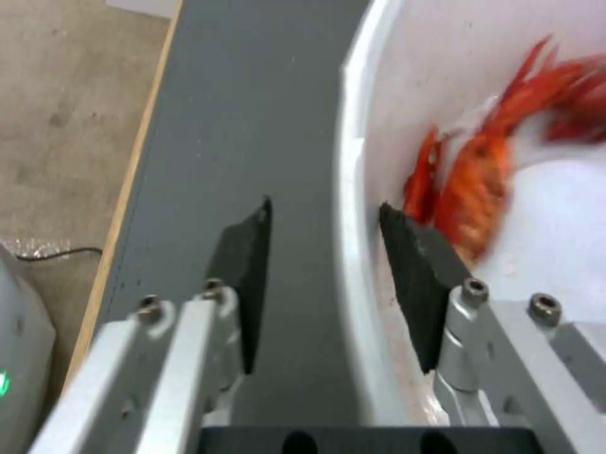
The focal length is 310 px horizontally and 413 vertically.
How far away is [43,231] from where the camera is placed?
86.1cm

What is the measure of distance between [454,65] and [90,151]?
113.8cm

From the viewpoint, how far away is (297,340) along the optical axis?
0.154 m

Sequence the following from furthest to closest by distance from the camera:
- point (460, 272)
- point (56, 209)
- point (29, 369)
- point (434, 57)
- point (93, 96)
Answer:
point (93, 96) → point (56, 209) → point (29, 369) → point (434, 57) → point (460, 272)

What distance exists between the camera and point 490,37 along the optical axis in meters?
0.157

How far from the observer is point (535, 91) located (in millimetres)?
166

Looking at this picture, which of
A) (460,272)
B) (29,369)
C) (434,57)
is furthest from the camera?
(29,369)

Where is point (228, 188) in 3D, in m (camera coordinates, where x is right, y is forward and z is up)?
(-0.044, 0.180, 0.017)

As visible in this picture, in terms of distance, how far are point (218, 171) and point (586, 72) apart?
0.209 m

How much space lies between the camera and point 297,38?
253 mm

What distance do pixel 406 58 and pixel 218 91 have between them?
0.126 metres

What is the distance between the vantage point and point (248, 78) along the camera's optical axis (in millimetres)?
221

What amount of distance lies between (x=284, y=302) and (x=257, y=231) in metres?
0.064

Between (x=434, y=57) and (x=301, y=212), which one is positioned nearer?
(x=434, y=57)

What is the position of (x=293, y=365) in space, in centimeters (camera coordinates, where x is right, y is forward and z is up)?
(-0.5, 14.9, -5.1)

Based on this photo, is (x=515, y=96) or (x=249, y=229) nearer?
(x=249, y=229)

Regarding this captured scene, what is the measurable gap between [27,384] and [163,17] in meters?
1.136

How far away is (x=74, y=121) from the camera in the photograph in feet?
3.336

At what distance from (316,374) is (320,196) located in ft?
0.265

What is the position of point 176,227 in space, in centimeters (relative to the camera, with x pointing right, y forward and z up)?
(-6.8, 16.3, 0.0)

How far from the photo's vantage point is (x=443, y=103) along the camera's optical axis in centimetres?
16.6

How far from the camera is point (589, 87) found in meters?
0.166

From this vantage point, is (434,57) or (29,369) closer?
(434,57)
